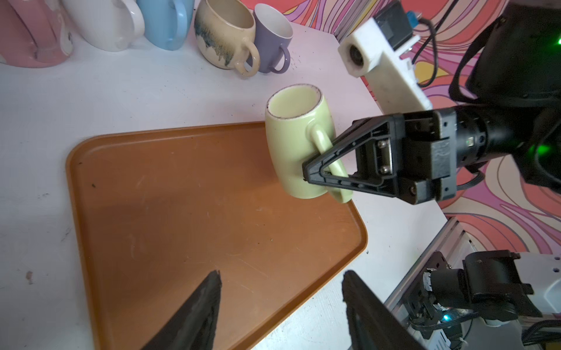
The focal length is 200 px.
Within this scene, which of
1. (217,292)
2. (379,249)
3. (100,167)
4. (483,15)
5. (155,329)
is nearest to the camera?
(217,292)

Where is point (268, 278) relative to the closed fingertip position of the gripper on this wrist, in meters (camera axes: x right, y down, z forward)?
(-0.017, 0.082, 0.164)

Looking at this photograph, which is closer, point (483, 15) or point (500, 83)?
point (500, 83)

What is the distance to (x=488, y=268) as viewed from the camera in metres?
0.32

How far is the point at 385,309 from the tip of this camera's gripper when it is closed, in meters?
0.04

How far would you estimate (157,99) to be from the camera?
29.0 centimetres

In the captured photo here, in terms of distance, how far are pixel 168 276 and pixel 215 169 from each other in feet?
0.44

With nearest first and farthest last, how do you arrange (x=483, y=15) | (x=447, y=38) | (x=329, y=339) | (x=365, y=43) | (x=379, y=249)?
(x=365, y=43), (x=329, y=339), (x=379, y=249), (x=483, y=15), (x=447, y=38)

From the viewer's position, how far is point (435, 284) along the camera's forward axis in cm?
37.5

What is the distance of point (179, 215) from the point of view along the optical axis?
0.24 metres

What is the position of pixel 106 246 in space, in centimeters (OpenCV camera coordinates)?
(-17.6, 7.0, 19.7)

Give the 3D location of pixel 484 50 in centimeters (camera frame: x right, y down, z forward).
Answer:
(17.7, -9.9, 17.0)

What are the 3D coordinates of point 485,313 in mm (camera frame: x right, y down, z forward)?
(331, 216, 317)

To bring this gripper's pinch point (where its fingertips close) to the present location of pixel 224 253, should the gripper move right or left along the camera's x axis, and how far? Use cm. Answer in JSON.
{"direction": "left", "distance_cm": 7.1}

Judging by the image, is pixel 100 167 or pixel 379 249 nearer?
pixel 100 167

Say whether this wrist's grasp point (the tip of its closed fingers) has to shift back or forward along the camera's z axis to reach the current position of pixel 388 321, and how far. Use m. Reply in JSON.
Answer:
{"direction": "back", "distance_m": 0.032}

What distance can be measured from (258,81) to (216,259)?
331mm

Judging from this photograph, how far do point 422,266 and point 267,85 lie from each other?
492mm

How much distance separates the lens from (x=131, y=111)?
0.26 m

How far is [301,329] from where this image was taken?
0.26 m

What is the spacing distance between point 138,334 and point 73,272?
0.264 ft

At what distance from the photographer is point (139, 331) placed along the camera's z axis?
0.18 m

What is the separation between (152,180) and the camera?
0.789 ft

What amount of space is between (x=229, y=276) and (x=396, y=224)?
379 mm

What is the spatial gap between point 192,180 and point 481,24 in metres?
0.75

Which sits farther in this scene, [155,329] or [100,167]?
[100,167]

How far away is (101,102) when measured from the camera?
0.25m
